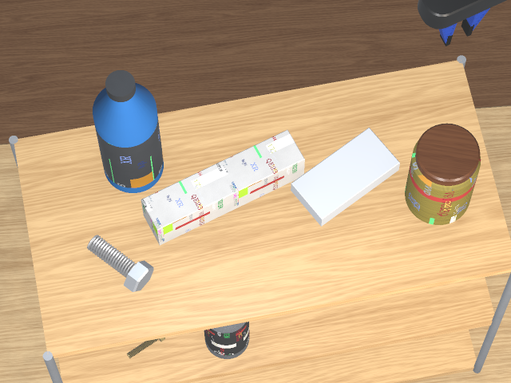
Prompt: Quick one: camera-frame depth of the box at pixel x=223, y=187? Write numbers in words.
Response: one hundred eighty-nine centimetres

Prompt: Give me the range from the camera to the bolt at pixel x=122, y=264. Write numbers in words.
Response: one hundred eighty-eight centimetres

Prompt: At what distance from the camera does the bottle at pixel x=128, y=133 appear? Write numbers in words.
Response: one hundred eighty centimetres

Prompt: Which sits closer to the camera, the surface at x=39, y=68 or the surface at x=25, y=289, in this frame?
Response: the surface at x=25, y=289

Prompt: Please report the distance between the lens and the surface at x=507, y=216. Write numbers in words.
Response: two hundred thirty-four centimetres

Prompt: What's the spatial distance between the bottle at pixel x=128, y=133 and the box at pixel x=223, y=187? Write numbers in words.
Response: fourteen centimetres

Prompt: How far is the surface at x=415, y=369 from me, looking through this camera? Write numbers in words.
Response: two hundred twenty-five centimetres

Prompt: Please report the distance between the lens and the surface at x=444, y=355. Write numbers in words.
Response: two hundred twenty-six centimetres

